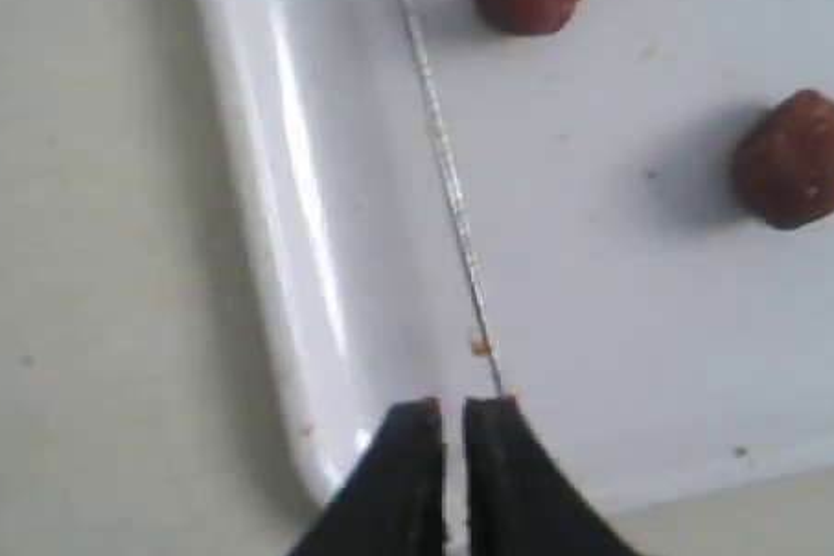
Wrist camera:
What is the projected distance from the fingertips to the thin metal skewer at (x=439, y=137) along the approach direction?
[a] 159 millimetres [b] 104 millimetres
[b]
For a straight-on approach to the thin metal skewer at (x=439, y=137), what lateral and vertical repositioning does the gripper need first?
2 millimetres left, 17 millimetres up
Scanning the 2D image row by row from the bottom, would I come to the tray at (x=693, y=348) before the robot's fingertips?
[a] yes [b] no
[b]
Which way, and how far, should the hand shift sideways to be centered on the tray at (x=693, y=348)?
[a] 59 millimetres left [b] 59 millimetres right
[b]
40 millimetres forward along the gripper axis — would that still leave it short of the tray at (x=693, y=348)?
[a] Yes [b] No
[a]
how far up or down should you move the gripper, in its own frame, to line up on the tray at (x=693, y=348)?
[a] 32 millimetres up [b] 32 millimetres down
[b]
